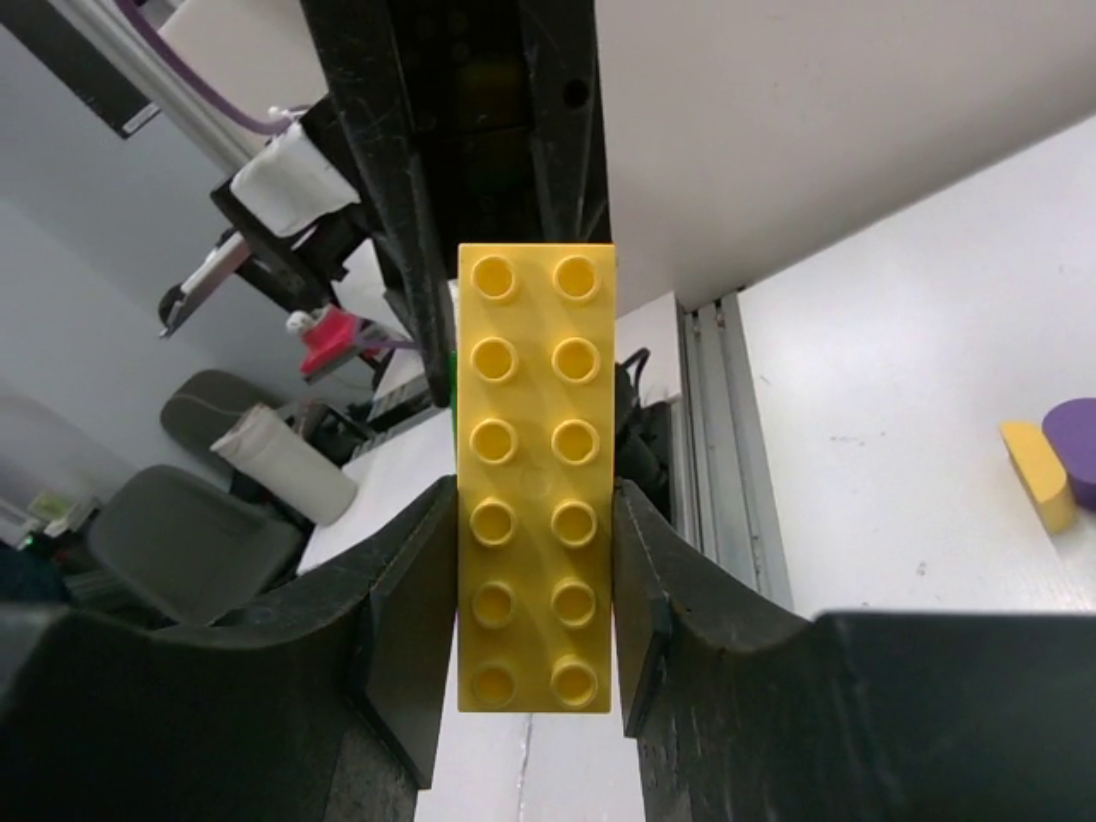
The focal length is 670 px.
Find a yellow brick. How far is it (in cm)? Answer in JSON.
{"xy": [538, 303], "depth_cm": 13.6}
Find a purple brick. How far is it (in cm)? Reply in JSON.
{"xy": [1071, 420], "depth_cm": 38.5}
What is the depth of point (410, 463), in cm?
95.7
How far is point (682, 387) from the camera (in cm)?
68.2
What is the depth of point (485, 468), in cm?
13.6
